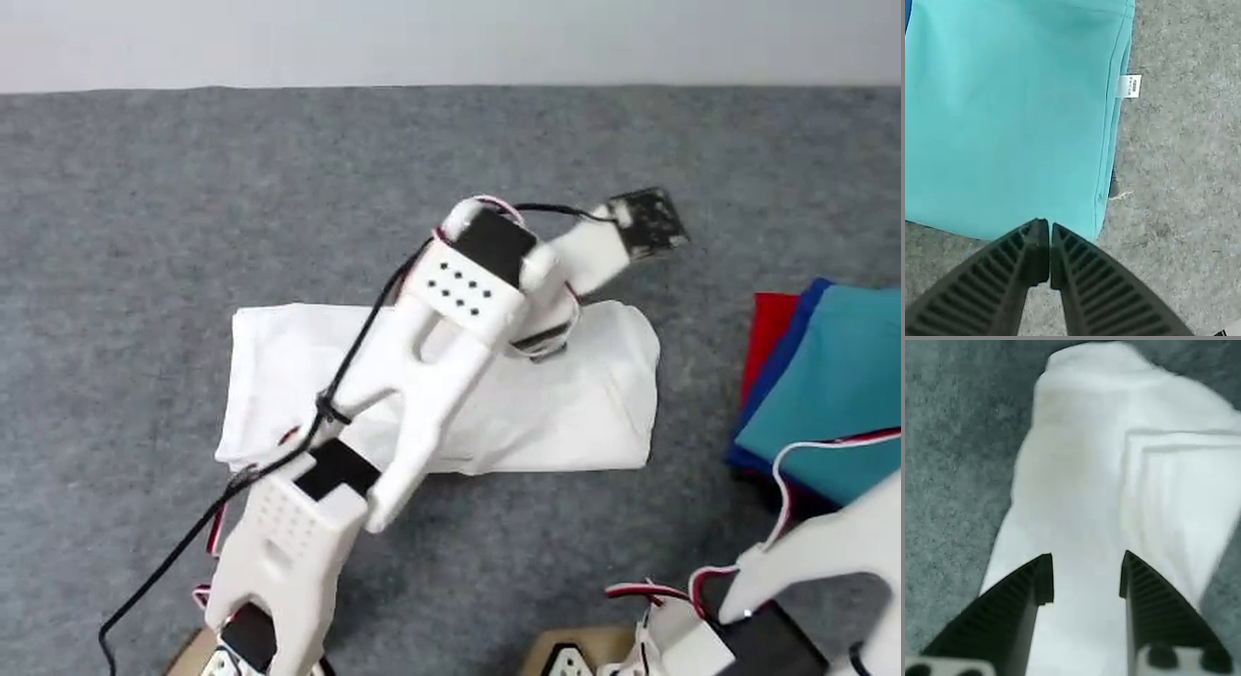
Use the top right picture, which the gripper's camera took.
Seen from the camera, pixel <996, 212> lies at a depth of twenty-three centimetres.
The teal shirt at pixel <1004, 82> sits twenty-four centimetres from the camera.
The distance from the camera to pixel <1078, 206> is twenty-three centimetres.
Of pixel <1029, 126> and pixel <943, 322>, the more remote from the camera is pixel <1029, 126>.
The actual distance between the teal shirt at pixel <1004, 82> and pixel <989, 280> is close to sixteen centimetres.
The additional distance from the camera to pixel <906, 61>, beyond pixel <989, 280>, is fourteen centimetres.
From the viewpoint of this photo, pixel <1019, 16> is twenty-four centimetres away.
